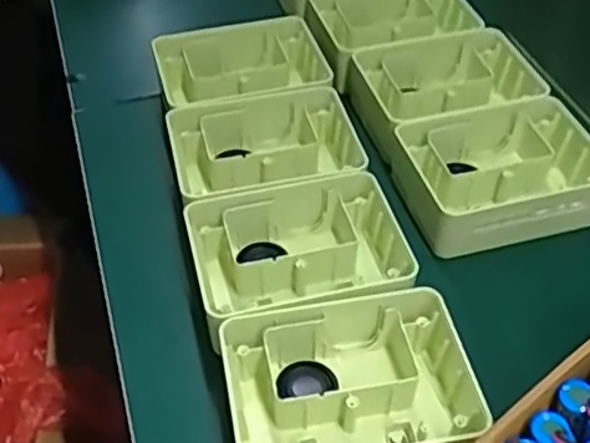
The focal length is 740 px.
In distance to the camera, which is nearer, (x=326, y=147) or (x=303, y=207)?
(x=303, y=207)

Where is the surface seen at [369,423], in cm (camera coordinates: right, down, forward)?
(4.6, 12.6, 45.6)

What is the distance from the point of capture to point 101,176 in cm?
67.8

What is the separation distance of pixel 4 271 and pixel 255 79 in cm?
59.2

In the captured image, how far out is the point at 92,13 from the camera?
36.90 inches

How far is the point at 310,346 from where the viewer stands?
47.5 cm

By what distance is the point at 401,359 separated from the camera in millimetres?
494

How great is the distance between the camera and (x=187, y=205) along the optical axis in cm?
52.2

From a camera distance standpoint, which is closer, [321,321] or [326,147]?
[321,321]

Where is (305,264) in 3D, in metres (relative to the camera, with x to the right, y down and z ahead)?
(0.007, 0.029, 0.504)

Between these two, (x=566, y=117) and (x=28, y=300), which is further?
(x=28, y=300)

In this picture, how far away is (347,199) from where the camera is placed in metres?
0.539

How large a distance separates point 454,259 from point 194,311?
0.198 metres

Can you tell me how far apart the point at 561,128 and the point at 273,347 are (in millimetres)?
309

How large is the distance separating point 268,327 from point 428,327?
0.103 m

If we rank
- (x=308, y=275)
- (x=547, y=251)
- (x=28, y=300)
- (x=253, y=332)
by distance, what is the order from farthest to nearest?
(x=28, y=300) → (x=547, y=251) → (x=308, y=275) → (x=253, y=332)

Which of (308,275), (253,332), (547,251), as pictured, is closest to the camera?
(253,332)

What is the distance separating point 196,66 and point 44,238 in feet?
1.734

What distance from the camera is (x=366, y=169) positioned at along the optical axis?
54.2 cm

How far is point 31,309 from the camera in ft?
3.344

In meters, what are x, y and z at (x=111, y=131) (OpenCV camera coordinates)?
(-0.170, -0.084, 0.681)

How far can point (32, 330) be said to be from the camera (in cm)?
98.3

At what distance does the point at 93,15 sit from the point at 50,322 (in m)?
0.418
